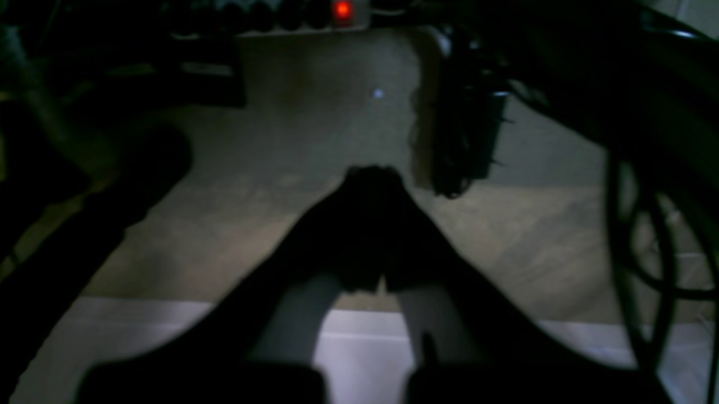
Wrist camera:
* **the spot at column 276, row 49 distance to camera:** 54.9cm
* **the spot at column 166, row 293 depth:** 103.4cm
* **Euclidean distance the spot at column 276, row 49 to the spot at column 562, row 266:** 90.8cm
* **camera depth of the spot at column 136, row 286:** 101.9cm
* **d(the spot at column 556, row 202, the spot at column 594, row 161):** 11.7cm
